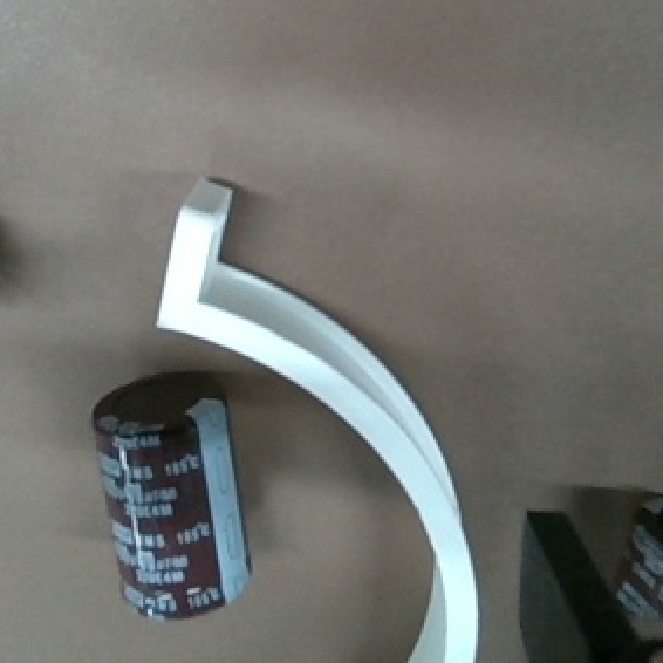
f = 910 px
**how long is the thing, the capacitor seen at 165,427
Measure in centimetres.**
5.2 centimetres

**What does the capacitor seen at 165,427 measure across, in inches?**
1.1 inches

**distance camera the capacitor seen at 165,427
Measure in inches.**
7.3 inches

